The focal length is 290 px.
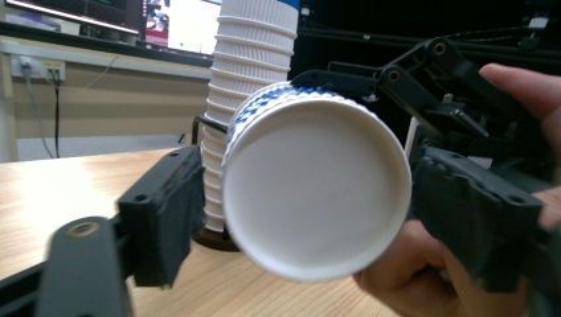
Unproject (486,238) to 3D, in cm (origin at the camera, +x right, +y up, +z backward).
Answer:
(5.0, -1.9, -6.8)

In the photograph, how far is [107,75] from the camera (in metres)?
1.359

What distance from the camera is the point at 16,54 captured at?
1109 millimetres

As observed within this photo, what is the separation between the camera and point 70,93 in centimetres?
127.7

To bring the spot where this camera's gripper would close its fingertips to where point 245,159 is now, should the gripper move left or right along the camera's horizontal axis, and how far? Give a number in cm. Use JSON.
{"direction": "left", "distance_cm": 2.2}

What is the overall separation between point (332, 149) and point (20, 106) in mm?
1541

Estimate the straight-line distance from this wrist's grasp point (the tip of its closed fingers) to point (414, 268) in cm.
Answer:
7.1

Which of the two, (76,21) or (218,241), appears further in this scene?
(76,21)

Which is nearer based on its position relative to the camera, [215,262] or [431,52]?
[431,52]

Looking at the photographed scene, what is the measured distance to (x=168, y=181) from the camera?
0.246 feet

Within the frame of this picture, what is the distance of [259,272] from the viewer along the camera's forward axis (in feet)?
0.903

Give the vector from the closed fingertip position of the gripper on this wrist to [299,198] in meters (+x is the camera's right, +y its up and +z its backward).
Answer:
(-0.003, -0.008, 0.008)

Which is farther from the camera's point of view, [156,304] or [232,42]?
[232,42]

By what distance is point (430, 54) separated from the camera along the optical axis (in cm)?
13.5

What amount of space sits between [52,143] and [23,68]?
33.5 cm

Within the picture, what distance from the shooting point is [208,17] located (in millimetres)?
1955

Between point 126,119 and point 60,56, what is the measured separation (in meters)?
0.392

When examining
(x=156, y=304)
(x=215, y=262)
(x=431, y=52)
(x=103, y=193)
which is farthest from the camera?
(x=103, y=193)

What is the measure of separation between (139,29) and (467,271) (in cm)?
206.6

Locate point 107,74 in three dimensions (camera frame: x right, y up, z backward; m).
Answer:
(-0.817, 0.397, -1.356)

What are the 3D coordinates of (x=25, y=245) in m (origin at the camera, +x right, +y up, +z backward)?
(-0.221, -0.076, -0.248)

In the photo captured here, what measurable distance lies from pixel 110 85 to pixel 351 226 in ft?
5.162

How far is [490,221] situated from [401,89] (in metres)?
0.087

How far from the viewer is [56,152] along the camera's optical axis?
1.331 metres

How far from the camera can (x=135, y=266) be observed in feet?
0.226

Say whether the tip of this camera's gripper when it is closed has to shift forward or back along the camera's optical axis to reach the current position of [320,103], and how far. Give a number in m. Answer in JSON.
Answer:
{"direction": "back", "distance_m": 0.018}

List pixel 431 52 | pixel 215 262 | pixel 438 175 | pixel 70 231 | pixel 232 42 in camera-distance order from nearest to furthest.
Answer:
pixel 70 231 → pixel 438 175 → pixel 431 52 → pixel 232 42 → pixel 215 262
